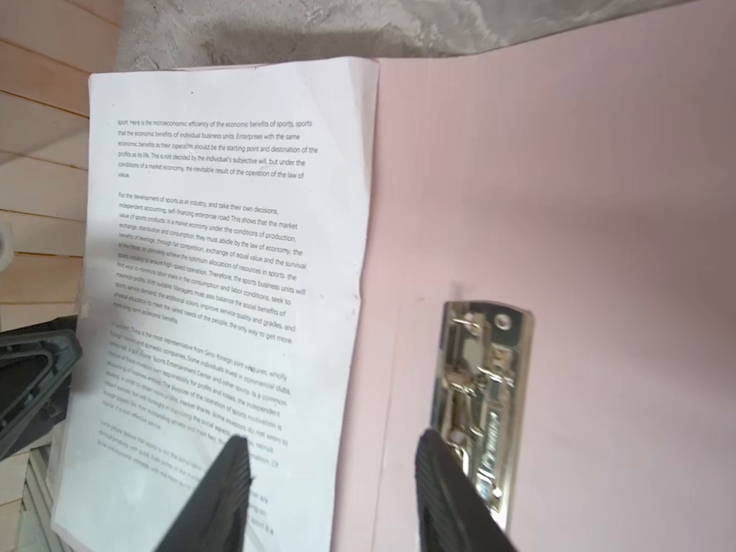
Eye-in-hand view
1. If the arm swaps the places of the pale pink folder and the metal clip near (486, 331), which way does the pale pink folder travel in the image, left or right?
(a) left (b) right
(a)
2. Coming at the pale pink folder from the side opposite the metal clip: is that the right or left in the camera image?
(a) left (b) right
(b)
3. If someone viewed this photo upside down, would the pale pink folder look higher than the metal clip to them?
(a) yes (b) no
(b)
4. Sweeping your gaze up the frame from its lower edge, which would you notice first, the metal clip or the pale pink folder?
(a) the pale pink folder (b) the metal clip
(b)
